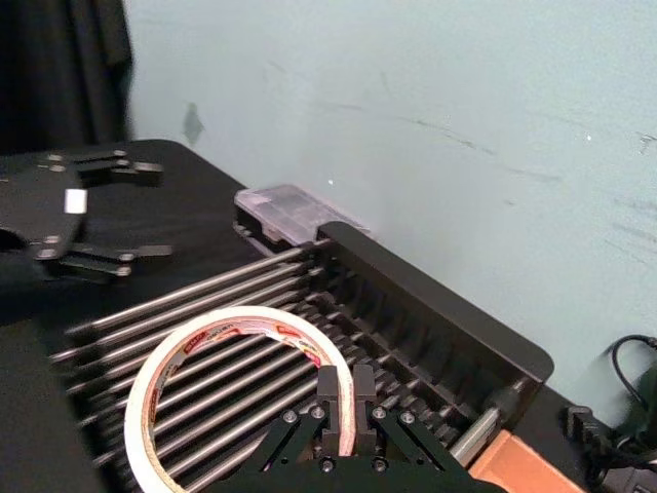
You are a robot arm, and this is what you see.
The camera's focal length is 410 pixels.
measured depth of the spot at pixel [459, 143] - 0.357 metres
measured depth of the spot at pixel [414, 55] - 0.366 metres
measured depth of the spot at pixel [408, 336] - 0.328 metres
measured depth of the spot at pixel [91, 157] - 0.292 metres
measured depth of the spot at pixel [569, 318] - 0.330 metres
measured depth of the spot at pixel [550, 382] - 0.359 metres
